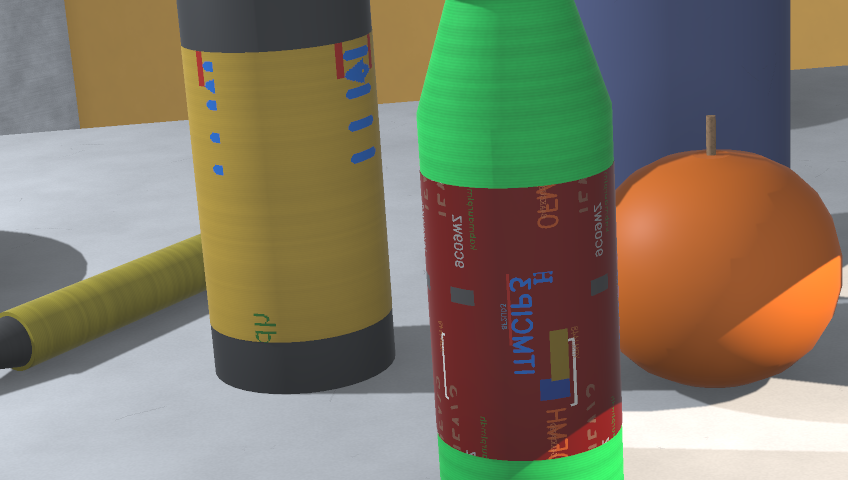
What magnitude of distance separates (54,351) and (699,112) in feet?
0.661

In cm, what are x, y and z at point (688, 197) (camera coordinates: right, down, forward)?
(6.5, -1.1, 39.6)

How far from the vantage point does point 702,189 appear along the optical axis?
0.397m

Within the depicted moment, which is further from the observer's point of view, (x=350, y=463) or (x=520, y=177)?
(x=350, y=463)

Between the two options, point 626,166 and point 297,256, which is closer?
point 297,256

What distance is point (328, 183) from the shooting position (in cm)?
42.3

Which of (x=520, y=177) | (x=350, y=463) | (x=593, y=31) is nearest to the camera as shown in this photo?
(x=520, y=177)

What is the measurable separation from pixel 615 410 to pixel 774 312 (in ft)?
0.194

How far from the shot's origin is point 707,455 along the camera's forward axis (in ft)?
1.250

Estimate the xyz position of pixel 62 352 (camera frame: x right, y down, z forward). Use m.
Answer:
(-0.107, 0.033, 0.475)

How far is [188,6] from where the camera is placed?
0.418 metres

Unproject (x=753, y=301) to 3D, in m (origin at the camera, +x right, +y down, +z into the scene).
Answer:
(0.080, 0.015, 0.390)

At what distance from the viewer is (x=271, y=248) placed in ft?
1.395

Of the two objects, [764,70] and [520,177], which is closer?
[520,177]

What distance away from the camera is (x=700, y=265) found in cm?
39.0

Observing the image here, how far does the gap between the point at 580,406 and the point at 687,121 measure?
0.484ft

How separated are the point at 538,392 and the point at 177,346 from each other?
0.169m

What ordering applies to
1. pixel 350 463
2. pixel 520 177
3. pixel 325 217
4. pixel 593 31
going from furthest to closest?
1. pixel 593 31
2. pixel 325 217
3. pixel 350 463
4. pixel 520 177

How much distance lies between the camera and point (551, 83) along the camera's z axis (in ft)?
1.080

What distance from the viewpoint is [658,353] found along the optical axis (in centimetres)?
40.4

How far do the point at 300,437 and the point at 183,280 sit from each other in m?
0.120

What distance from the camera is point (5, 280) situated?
22.01 inches

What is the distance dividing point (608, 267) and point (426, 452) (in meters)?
0.076
